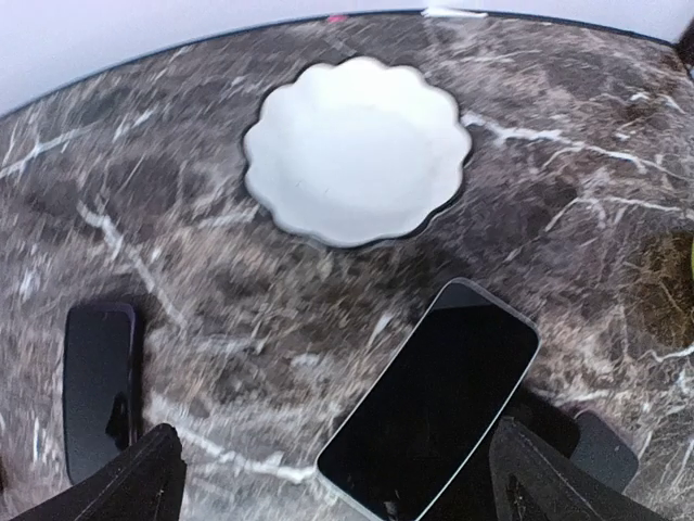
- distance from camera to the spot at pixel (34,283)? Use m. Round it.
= 0.26
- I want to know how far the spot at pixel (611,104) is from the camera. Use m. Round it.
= 0.25
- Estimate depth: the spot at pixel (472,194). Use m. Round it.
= 0.24
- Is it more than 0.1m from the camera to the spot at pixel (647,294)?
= Yes
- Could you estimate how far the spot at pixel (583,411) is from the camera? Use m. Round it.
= 0.19
